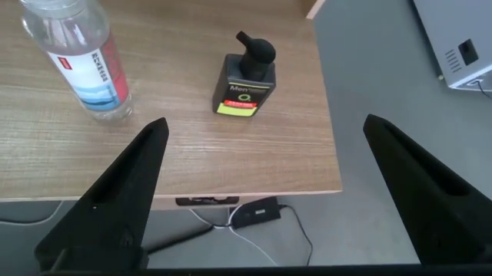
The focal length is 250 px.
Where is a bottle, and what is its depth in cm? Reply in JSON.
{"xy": [65, 24], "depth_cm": 17.3}
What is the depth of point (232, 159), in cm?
36.3
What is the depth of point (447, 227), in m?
0.072
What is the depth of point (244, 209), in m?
1.092
